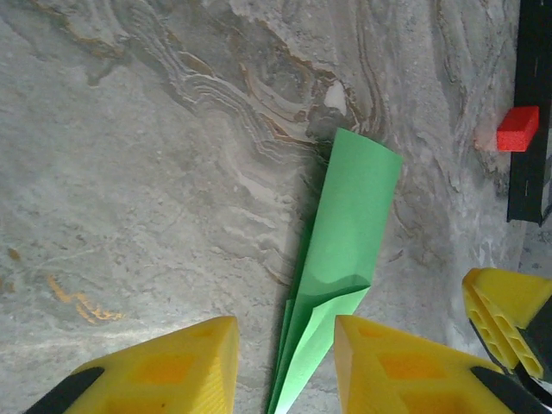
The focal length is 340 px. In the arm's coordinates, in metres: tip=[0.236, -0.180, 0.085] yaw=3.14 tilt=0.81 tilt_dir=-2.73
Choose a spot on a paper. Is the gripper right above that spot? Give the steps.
Paper: pixel (349, 216)
Going straight down, the gripper lands at: (166, 270)
Error right in the image ≈ 0.111 m
Error up in the image ≈ 0.011 m
Image right, in the arm's axes = (cos(yaw), sin(yaw)) = (cos(3.14), sin(3.14)) = (-1.000, 0.002)
Image up, in the arm's axes = (-sin(yaw), cos(yaw)) = (-0.002, -1.000)
Move = error right * image right + error up * image up = 0.111 * (-1.000, 0.002) + 0.011 * (-0.002, -1.000) = (-0.111, -0.011) m
Target = tip + move = (0.236, -0.180) + (-0.111, -0.011) = (0.125, -0.191) m
Distance to move = sqrt((-0.111)^2 + (-0.011)^2) = 0.112 m
Lined up (within 0.02 m)? 0.112 >= 0.02, so no
